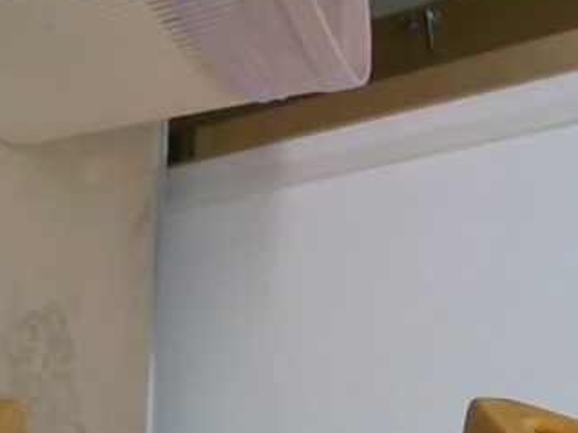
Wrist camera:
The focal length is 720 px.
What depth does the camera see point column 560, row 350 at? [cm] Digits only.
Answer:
68.7
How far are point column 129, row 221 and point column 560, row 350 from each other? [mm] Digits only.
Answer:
441
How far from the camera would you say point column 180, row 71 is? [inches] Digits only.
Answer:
19.0
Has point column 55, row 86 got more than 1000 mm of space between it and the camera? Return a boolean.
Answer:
false
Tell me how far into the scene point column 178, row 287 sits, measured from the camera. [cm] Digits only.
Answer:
87.1
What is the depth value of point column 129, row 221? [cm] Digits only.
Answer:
75.0
